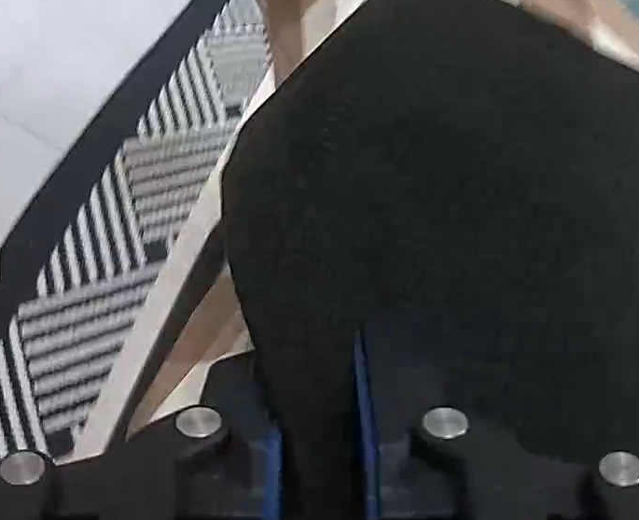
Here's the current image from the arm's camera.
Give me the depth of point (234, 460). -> It's about 8 centimeters away.
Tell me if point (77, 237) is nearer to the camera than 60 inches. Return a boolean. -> true
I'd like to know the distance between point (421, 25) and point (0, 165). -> I'd say 63 centimeters.
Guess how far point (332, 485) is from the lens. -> 9 centimeters or so.
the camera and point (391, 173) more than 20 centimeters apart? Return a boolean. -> false
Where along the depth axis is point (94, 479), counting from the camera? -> That's 7 centimeters.
